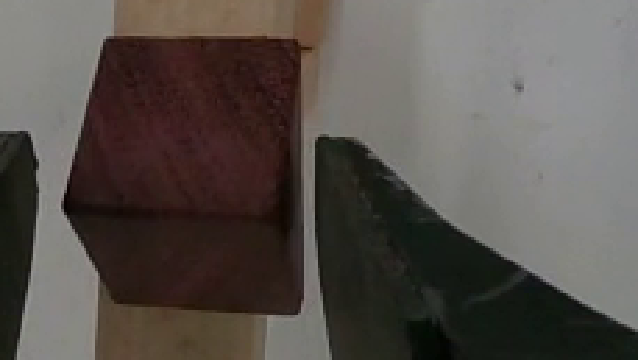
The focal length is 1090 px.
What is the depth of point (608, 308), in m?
0.236
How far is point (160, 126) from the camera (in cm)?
14.5
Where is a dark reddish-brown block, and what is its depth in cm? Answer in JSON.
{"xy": [185, 171], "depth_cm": 14.1}
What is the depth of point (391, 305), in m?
0.087
